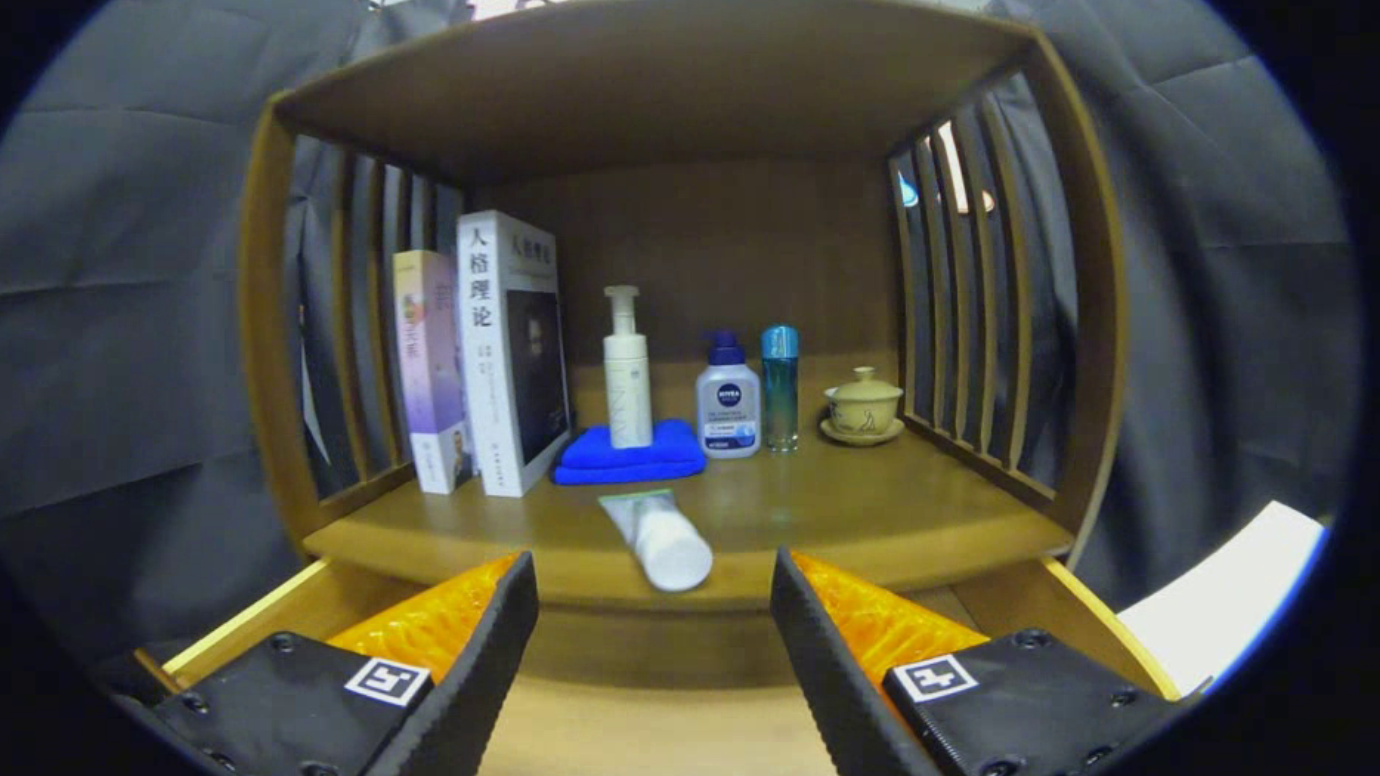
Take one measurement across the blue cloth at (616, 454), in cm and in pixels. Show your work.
True size ≈ 12.4 cm
Edges: (560, 459), (700, 447)
Apparent size = √((700 - 560)² + (459 - 447)²) = 141 px
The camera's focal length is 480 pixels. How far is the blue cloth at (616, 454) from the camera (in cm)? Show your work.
Depth = focal length · true size / apparent size = 480 · 12.4 / 141 = 42.2 cm
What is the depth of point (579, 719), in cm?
22.6
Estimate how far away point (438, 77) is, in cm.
25.8
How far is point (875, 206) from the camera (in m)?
0.519
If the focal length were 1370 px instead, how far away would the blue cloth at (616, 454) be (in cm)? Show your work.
Depth = focal length · true size / apparent size = 1370 · 12.4 / 141 = 120.5 cm
